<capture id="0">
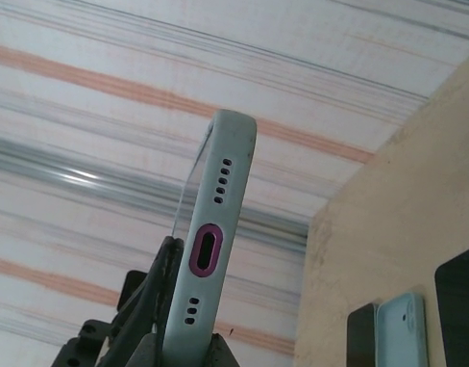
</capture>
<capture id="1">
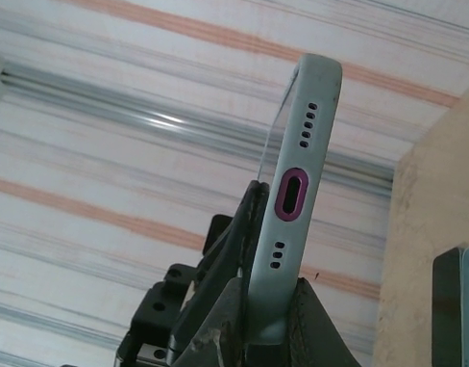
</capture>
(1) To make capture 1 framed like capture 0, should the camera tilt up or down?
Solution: up
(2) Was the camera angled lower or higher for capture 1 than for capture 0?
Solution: lower
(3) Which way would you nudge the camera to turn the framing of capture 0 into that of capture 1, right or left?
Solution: left
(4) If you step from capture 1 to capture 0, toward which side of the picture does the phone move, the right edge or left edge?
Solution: left edge
